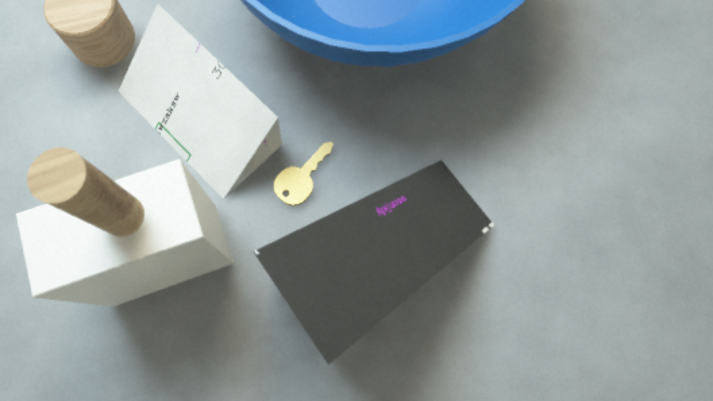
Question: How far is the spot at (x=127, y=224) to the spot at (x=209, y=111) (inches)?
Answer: 3.9 in.

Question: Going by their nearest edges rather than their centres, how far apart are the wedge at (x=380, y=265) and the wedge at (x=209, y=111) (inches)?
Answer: 1.9 in.

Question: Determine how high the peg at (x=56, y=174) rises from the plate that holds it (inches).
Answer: 2.1 in.

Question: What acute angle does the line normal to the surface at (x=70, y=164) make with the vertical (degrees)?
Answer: 0 deg.

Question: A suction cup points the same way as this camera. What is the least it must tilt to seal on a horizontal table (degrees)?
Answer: 14 deg.

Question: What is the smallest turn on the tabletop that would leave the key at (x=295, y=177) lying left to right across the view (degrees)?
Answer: 50 deg.

